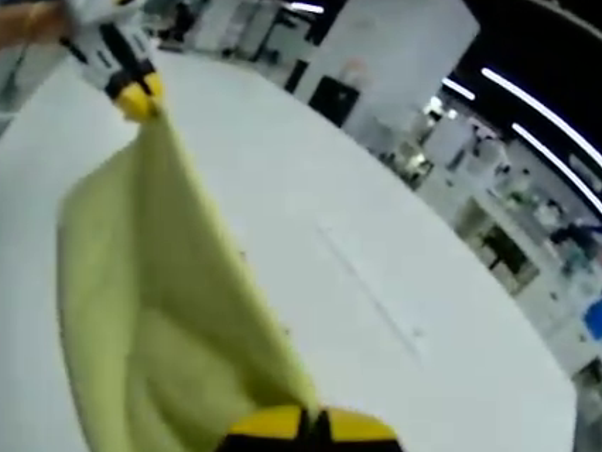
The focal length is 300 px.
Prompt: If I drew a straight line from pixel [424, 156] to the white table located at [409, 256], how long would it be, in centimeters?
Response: 187.8

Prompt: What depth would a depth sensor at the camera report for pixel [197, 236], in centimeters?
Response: 18.0

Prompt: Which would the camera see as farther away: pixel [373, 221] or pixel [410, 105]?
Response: pixel [410, 105]

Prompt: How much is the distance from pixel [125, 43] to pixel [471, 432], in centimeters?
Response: 63.0

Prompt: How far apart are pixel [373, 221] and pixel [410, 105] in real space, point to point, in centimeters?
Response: 237.4

